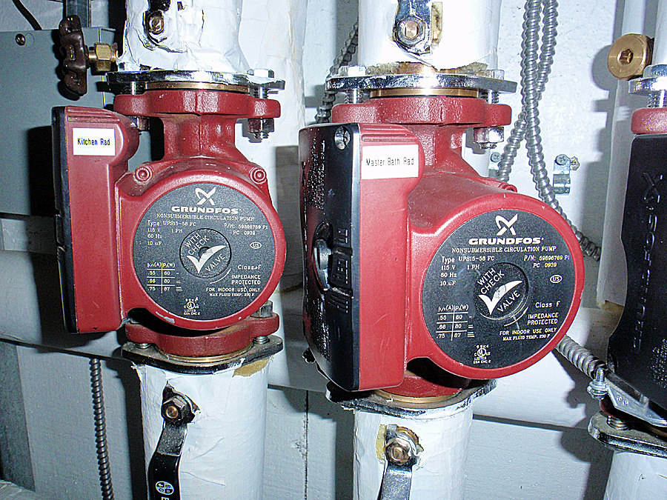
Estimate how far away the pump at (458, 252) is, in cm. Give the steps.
Edges: (442, 71), (442, 394)
Actual span ~ 17.3 cm
Span in pixels = 394 - 71 = 323 px
Focal length ~ 540 px
Distance from the camera = focal length * actual span / span in pixels = 540 * 17.3 / 323 = 28.9 cm
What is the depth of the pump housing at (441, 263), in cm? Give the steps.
Edges: (441, 96), (441, 395)
Actual span ~ 16.0 cm
Span in pixels = 395 - 96 = 299 px
Distance from the camera = focal length * actual span / span in pixels = 540 * 16.0 / 299 = 28.9 cm
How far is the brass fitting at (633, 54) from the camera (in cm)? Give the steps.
Edges: (629, 33), (629, 79)
Actual span ~ 2.5 cm
Span in pixels = 79 - 33 = 46 px
Distance from the camera = focal length * actual span / span in pixels = 540 * 2.5 / 46 = 29.3 cm
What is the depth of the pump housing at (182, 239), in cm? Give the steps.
Edges: (168, 90), (168, 355)
Actual span ~ 16.2 cm
Span in pixels = 355 - 90 = 265 px
Distance from the camera = focal length * actual span / span in pixels = 540 * 16.2 / 265 = 33.0 cm
